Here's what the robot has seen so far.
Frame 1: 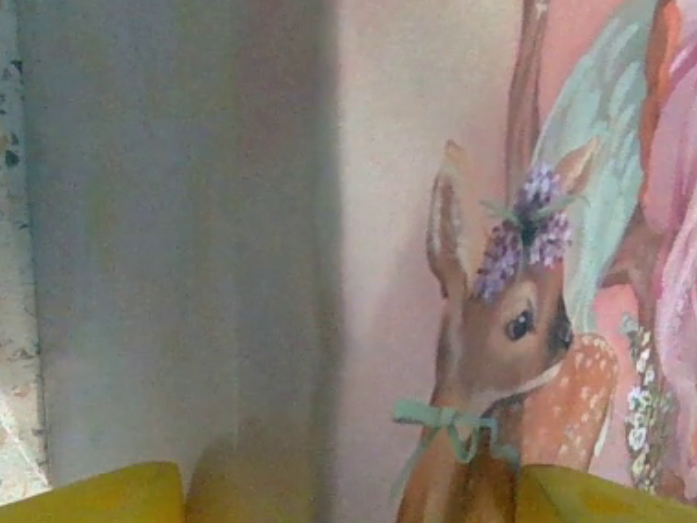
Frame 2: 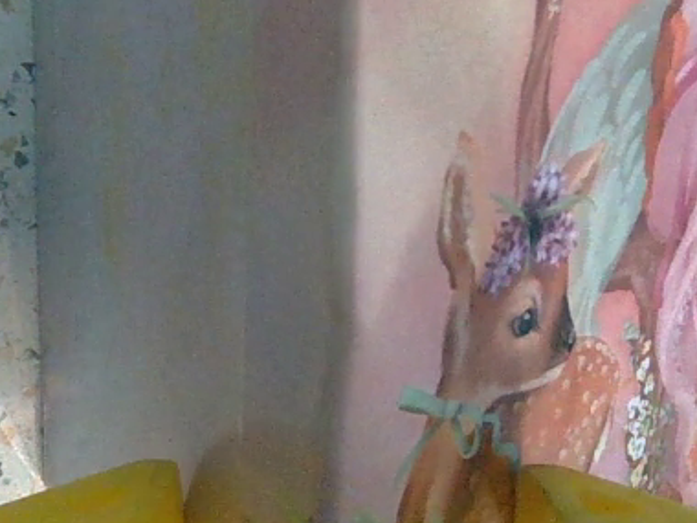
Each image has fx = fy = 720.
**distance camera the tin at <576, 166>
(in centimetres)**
It's roughly 8.3 centimeters from the lens.

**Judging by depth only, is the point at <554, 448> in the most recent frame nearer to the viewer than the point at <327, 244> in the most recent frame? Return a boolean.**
False

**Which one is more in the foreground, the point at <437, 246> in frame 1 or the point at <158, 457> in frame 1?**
The closer one is the point at <437, 246> in frame 1.

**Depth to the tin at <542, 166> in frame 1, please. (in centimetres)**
The camera is 8.0 centimeters from the tin at <542, 166> in frame 1.

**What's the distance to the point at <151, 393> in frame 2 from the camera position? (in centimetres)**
Roughly 9.6 centimeters from the viewpoint.

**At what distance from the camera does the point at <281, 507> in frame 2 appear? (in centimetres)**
Somewhere near 7.4 centimeters.

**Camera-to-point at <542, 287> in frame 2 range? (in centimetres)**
About 8.4 centimeters.

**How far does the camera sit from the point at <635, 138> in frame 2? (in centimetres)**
Around 9.1 centimeters.

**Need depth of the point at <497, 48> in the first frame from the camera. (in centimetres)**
Approximately 7.1 centimeters.

